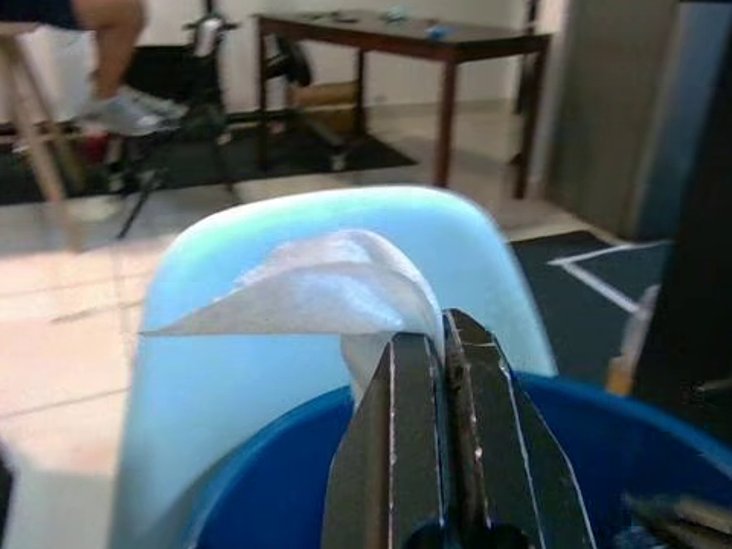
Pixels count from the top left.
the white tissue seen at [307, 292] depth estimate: 0.108 m
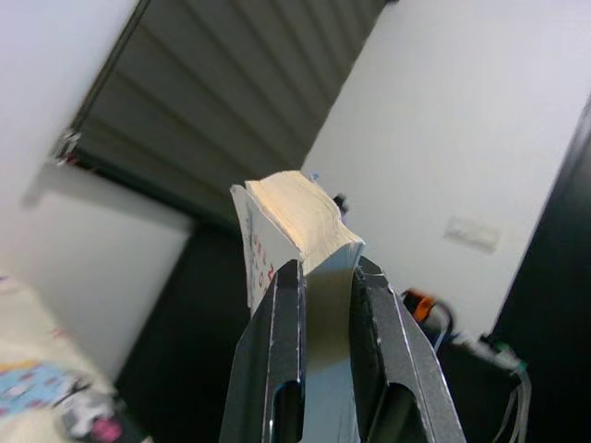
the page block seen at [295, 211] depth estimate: 0.139 m
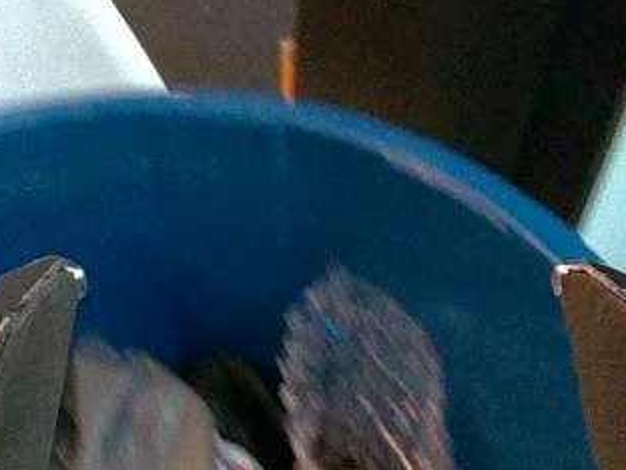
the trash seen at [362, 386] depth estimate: 0.284 m
